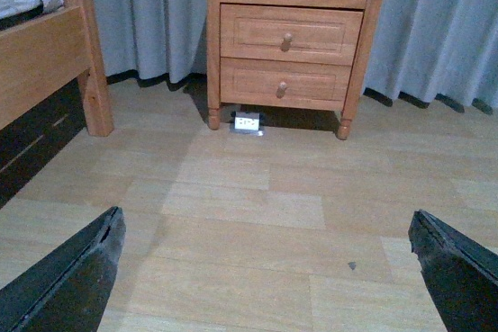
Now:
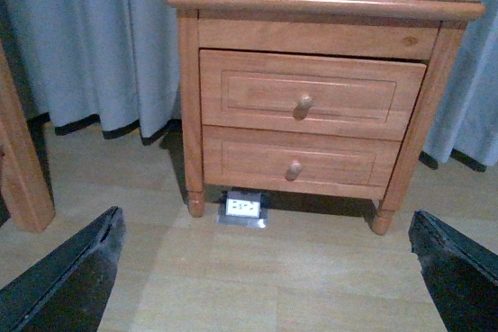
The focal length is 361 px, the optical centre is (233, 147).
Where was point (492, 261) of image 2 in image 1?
on the gripper
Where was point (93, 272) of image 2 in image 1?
on the gripper
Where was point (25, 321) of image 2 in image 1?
on the gripper
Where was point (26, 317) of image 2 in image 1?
on the gripper
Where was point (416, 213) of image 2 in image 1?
on the gripper
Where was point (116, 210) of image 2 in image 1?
on the gripper
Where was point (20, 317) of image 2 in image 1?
on the gripper
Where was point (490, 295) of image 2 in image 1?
on the gripper
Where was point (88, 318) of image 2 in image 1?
on the gripper
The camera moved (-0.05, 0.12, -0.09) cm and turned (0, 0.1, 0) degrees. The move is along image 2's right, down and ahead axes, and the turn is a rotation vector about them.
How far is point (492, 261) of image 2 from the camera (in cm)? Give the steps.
In image 1: it moves with the camera, so can't triangulate
Depth by eye ≈ 7.7 cm
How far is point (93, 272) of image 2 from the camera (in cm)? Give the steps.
In image 1: it moves with the camera, so can't triangulate
Depth by eye ≈ 8.3 cm
